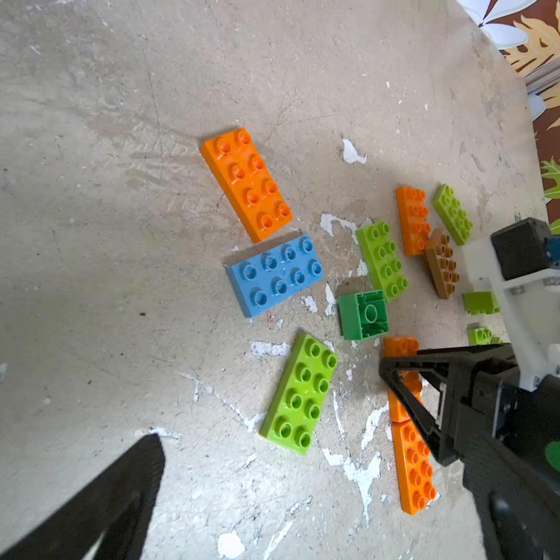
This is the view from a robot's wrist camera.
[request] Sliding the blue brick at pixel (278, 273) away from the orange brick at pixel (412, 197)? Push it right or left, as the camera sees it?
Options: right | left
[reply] left
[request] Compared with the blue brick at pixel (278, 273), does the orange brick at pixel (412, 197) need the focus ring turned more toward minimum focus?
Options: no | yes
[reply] no
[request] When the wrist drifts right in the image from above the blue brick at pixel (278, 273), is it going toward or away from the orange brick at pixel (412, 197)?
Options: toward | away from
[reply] toward
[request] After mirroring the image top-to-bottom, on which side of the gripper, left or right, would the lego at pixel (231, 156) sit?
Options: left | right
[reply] left
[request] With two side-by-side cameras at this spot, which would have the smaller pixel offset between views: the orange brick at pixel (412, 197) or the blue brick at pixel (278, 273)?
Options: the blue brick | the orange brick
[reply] the orange brick
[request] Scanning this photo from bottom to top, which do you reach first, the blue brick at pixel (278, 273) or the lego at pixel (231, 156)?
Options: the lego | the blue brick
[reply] the blue brick
